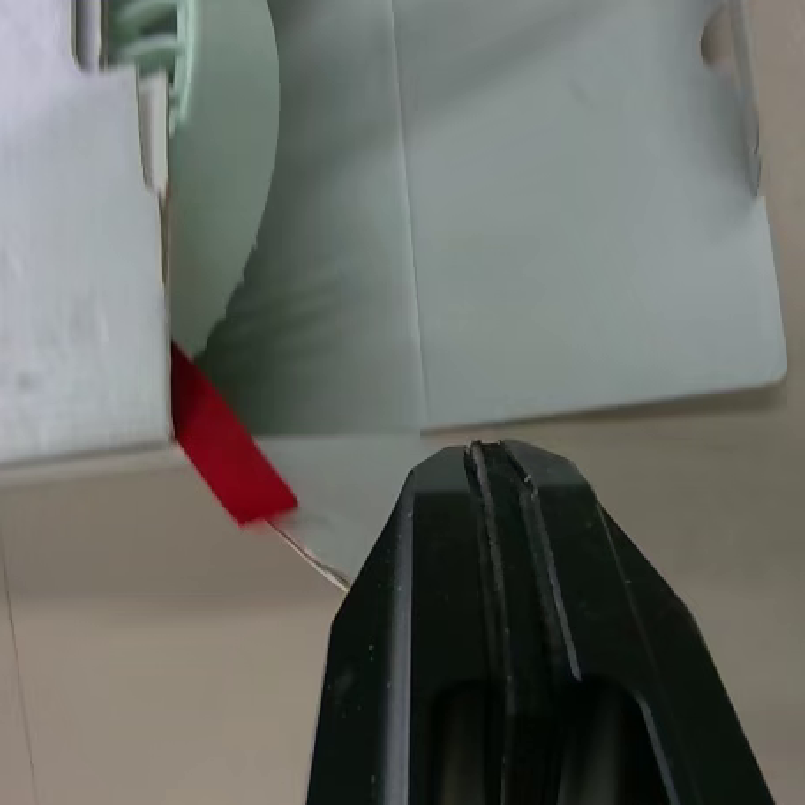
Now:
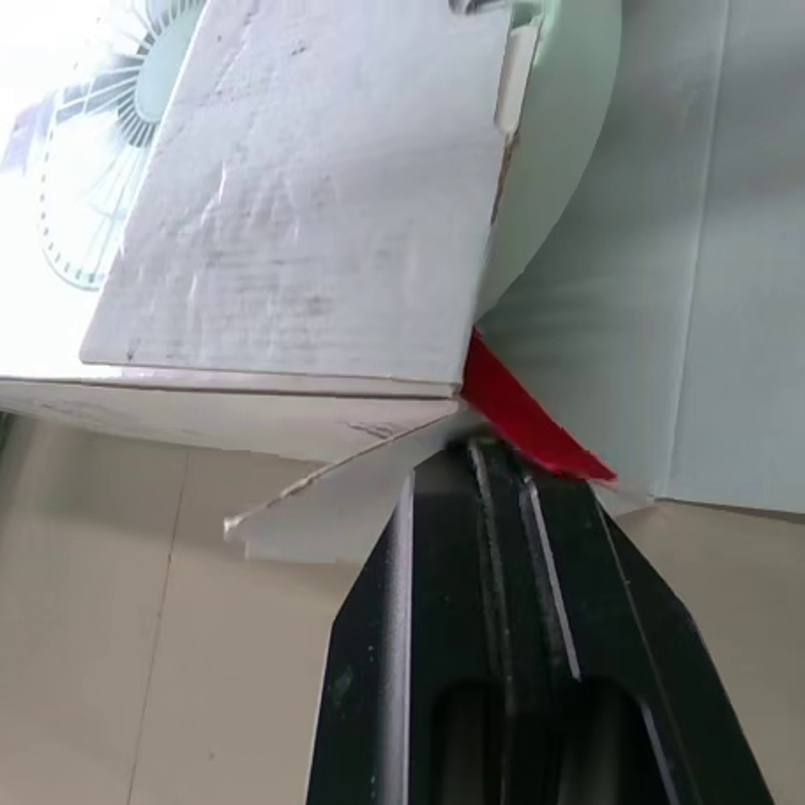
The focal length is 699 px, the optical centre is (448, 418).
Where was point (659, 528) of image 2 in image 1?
hidden
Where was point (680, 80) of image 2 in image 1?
[350, 61]
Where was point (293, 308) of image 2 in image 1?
[5, 387]
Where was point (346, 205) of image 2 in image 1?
[30, 275]
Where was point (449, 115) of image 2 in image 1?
[100, 173]
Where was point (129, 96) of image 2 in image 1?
out of view
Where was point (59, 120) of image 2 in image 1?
out of view
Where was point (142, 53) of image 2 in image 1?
out of view
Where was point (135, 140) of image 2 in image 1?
out of view
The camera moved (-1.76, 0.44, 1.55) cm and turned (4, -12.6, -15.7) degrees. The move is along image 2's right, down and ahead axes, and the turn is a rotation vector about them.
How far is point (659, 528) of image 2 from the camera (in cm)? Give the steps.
In image 1: hidden, so can't triangulate
Depth: about 14.6 cm
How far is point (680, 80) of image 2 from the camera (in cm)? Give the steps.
In image 1: (350, 61)
Lens distortion: small
With the camera's turn undone = (350, 61) rotated by (-4, 12.6, 15.7) degrees = (595, 125)
Parallax in x = 595 - 680 = -85 px
Pixels from centre = 595 - 448 = 147 px
Depth = (focal length * move right - pixels from centre * move ahead) / parallax = (699 * (-1.76) - 147 * 1.55) / (-85) = (-1230.24 - 227.85) / (-85) = -1458.09 / (-85) = 17.2 cm
